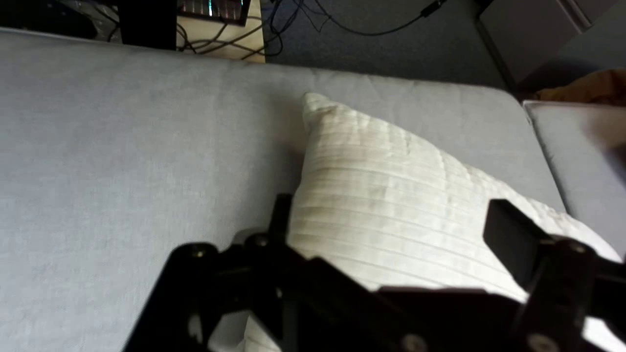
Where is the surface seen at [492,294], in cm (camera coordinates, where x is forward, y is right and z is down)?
(9.6, 4.7, 3.1)

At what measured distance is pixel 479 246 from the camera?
296 millimetres

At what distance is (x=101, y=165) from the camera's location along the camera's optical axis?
1.140 ft

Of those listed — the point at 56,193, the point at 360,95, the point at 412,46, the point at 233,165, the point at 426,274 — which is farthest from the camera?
the point at 412,46

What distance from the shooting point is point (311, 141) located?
13.58 inches

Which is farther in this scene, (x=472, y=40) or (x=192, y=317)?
(x=472, y=40)

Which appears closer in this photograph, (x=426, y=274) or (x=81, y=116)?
(x=426, y=274)

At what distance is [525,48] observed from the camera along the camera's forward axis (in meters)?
1.546

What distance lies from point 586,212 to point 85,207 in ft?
2.333

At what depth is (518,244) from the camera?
0.442 feet

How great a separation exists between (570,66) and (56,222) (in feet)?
5.972

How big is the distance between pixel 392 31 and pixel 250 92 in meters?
1.350

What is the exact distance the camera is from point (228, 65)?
1.497 ft

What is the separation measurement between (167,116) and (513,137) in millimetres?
547

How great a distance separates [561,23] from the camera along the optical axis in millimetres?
1397

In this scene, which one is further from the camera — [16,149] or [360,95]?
[360,95]

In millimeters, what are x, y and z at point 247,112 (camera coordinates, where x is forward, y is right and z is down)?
(432, -82, -79)

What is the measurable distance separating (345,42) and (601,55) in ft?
3.368

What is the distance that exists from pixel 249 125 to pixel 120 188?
0.153 metres

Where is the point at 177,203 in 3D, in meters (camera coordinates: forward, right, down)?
(0.354, -0.137, 0.026)

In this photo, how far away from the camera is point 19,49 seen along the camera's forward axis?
1.220 feet

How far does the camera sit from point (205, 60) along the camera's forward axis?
0.448 m

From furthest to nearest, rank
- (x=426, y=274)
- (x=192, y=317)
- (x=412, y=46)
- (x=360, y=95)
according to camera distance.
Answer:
(x=412, y=46)
(x=360, y=95)
(x=426, y=274)
(x=192, y=317)
